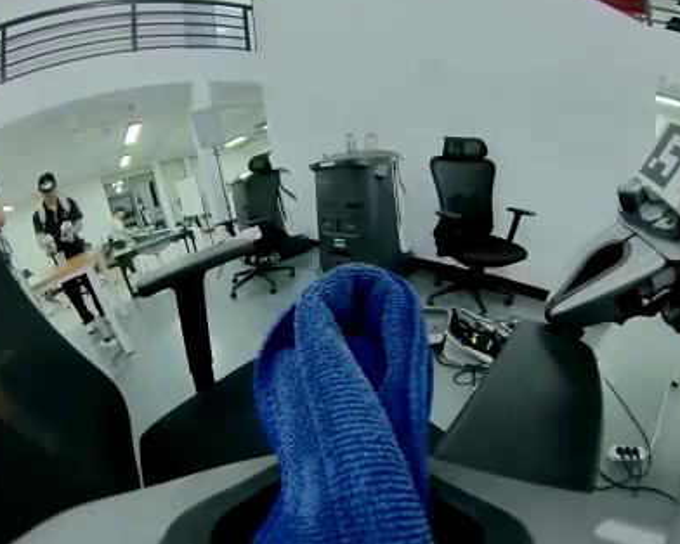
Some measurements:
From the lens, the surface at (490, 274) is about 208 cm away.
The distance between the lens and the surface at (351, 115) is 253 cm.
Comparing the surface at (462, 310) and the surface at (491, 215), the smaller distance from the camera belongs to the surface at (462, 310).
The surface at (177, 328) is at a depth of 192 cm.
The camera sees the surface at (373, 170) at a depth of 180 cm.
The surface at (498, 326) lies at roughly 139 cm from the camera.
